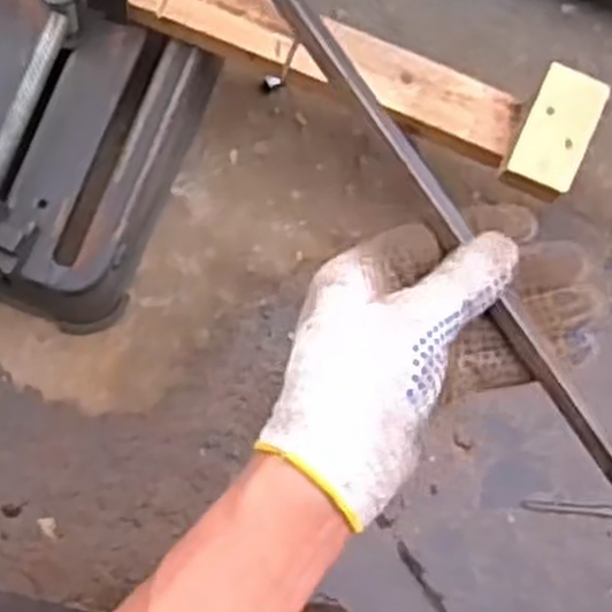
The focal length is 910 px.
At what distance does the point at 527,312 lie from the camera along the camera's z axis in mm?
424

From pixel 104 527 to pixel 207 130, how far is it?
317 mm

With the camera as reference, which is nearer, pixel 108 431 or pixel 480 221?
pixel 480 221

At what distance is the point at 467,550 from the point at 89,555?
11.39 inches

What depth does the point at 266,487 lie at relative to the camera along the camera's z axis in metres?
0.365

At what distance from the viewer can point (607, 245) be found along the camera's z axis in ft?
2.489

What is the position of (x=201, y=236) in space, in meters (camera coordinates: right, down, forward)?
(-0.082, -0.052, 0.704)

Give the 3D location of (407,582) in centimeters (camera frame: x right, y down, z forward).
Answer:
(7.6, 21.0, 68.3)

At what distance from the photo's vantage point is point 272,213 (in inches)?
28.29

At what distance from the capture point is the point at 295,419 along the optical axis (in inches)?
14.50

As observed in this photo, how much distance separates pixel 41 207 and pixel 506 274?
0.343 metres

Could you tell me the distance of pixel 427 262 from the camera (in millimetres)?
416

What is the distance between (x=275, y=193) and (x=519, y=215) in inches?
12.40

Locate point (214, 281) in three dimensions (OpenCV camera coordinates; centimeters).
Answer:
(-7.2, -1.8, 70.0)

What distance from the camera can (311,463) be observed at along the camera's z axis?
0.360 metres

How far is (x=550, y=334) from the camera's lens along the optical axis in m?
0.425

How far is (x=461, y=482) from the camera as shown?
2.310 feet

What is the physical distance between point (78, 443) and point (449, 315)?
1.227 feet

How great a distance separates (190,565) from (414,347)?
0.415 ft
